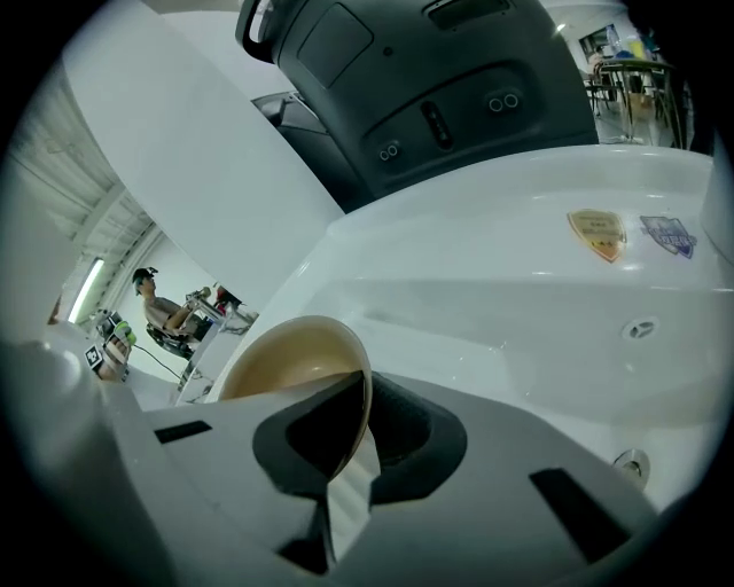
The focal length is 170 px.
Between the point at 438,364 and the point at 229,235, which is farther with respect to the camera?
the point at 229,235

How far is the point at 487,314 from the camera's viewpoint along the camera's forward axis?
9.7 centimetres

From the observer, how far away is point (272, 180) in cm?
23.0

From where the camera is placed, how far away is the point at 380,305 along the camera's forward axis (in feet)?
0.533

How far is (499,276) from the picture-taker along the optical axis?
88mm

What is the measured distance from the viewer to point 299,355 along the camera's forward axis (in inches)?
5.58

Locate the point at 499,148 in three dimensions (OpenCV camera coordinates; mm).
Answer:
(216, -231, 194)

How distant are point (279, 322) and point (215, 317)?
0.559 meters

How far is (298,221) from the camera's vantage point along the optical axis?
0.875 ft

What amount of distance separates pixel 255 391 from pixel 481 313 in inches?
7.60

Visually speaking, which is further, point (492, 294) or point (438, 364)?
point (438, 364)

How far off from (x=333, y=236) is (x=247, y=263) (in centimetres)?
13.8

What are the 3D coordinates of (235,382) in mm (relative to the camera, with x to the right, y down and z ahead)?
(-121, 86, 124)

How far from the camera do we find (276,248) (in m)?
0.247

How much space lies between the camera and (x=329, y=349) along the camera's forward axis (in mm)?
136

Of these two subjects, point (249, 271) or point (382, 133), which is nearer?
point (249, 271)

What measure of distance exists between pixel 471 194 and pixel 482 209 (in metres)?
0.023
